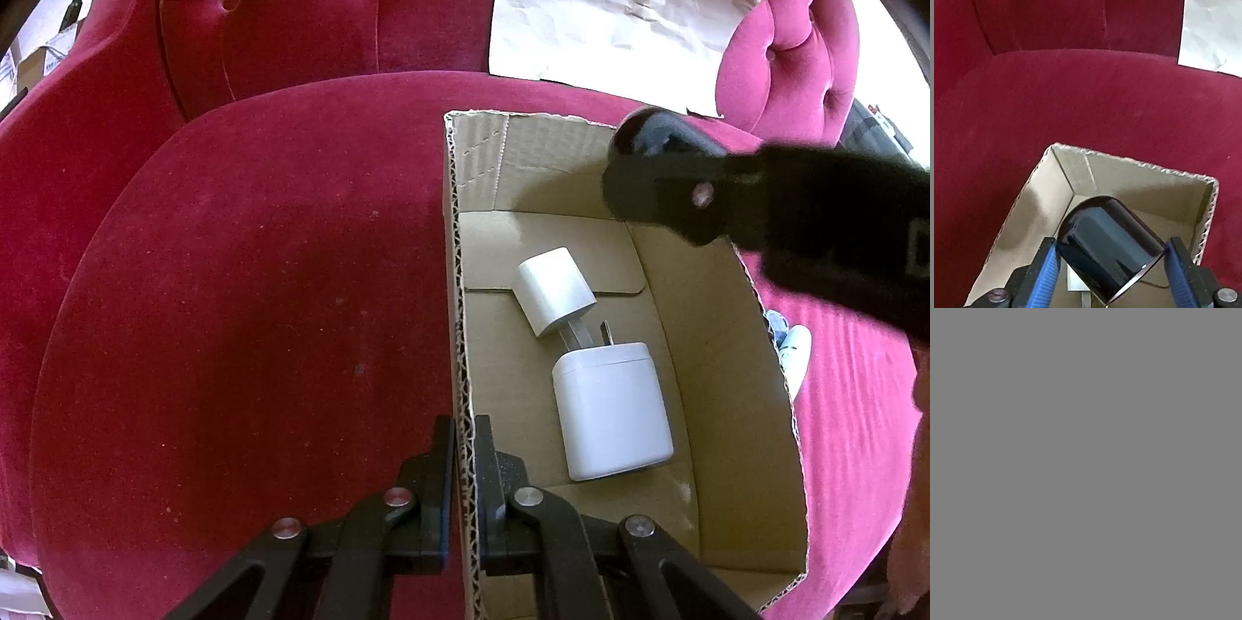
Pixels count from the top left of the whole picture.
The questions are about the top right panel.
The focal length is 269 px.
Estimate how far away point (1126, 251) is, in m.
0.10
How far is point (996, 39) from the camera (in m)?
0.45
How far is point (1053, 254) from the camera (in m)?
0.10
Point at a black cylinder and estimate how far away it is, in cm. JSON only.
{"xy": [1107, 251], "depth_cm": 9.9}
